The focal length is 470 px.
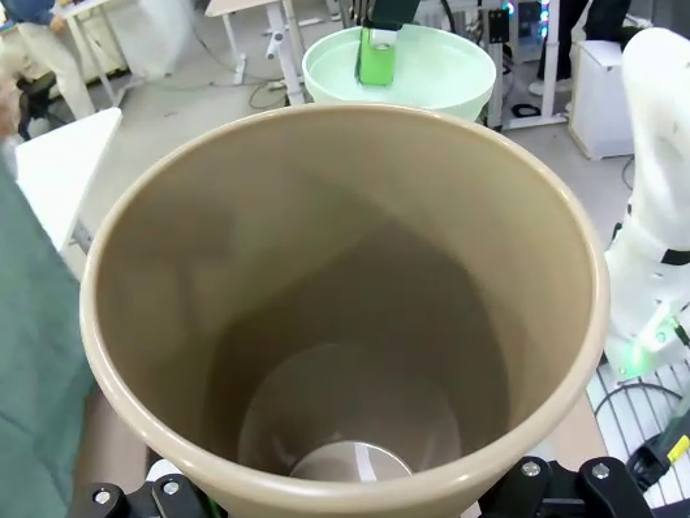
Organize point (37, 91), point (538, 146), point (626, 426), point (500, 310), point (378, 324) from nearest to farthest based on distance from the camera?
point (500, 310) → point (378, 324) → point (626, 426) → point (538, 146) → point (37, 91)

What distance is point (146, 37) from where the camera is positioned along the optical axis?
327.9cm

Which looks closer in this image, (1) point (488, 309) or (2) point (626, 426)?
(1) point (488, 309)

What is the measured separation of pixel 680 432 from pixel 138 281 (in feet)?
2.044

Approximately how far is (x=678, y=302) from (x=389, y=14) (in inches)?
21.58

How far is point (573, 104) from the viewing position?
197.8 centimetres

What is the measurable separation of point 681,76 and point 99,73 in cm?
384.3

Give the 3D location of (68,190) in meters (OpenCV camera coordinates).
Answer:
(-0.571, -0.142, 0.856)

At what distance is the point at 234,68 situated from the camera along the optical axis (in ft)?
10.705

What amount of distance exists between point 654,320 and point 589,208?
1.448 metres

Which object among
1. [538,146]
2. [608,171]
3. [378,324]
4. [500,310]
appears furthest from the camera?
[538,146]

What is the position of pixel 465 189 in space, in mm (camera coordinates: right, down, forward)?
(30, -17, 113)

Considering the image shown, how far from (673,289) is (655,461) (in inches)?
8.65

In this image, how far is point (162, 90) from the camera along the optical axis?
3289mm

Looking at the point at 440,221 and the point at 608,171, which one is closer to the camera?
the point at 440,221

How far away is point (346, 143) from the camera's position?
0.392 feet

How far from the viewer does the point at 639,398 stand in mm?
542

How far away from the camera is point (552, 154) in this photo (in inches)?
81.76

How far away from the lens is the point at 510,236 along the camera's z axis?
106 millimetres

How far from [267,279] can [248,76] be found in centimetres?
332.2

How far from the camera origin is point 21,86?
2.994m

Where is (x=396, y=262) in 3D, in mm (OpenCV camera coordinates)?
(15, 1, 136)

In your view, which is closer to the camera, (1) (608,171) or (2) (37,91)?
(1) (608,171)
